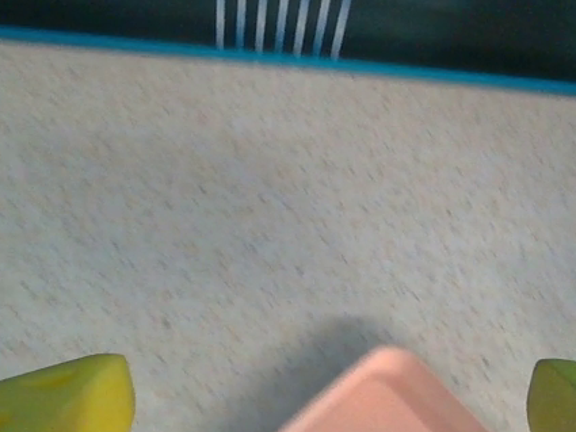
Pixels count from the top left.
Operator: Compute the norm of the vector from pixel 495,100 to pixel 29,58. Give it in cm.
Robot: ~42.4cm
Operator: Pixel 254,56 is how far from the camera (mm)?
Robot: ~505mm
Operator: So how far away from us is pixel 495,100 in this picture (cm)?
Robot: ~49.7cm
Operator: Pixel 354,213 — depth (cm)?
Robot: ~40.5cm
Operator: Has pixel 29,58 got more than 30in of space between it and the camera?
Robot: no
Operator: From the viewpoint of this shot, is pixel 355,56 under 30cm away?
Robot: no
